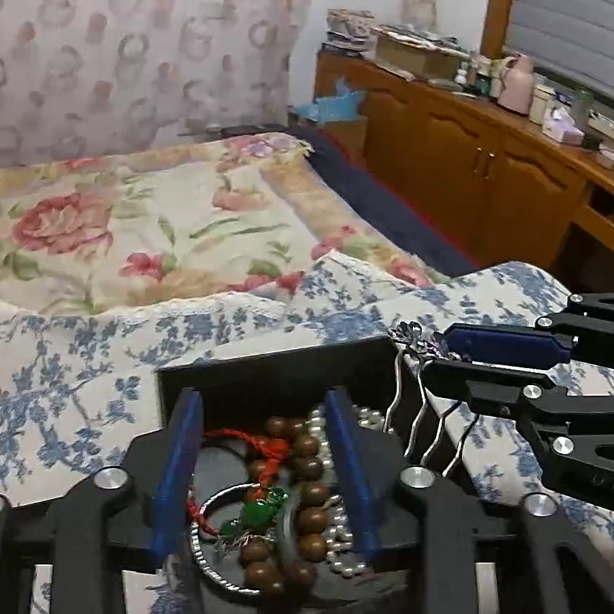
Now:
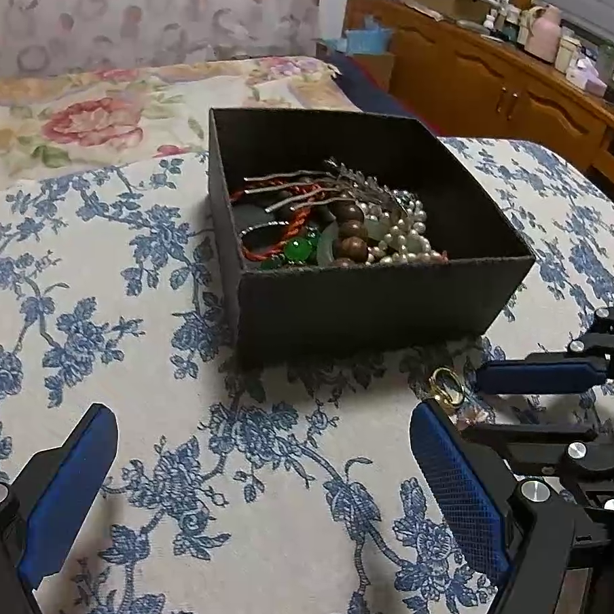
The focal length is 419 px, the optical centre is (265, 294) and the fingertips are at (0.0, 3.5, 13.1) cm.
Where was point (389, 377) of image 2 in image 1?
out of view
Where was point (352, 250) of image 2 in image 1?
[312, 524]
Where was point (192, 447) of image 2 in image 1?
out of view
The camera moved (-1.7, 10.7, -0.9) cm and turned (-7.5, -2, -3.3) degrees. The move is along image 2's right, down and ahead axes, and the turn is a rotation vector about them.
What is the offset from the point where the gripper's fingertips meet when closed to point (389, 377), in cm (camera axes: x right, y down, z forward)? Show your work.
In image 1: out of view, so can't triangulate
Depth by eye ≈ 17.5 cm
Right of the camera ≈ 5.4 cm
Down from the camera ≈ 3.6 cm
Offset = (right, down, depth) − fingertips = (5.4, 3.6, 17.5) − (0.0, 3.5, 13.1) = (5.4, 0.1, 4.4) cm
Between the fingers? no
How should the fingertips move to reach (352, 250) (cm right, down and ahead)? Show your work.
In image 1: (312, 524)
Lens distortion: too large to triangulate
Depth by eye ≈ 17.5 cm
Right of the camera = (x − centre x) × depth ÷ focal length = (352 − 265) × 17.5 ÷ 419 = 3.6 cm
Down from the camera = (y − centre y) × depth ÷ focal length = (250 − 294) × 17.5 ÷ 419 = -1.8 cm
Offset = (right, down, depth) − fingertips = (3.6, -1.8, 17.5) − (0.0, 3.5, 13.1) = (3.6, -5.3, 4.4) cm
Between the fingers? no
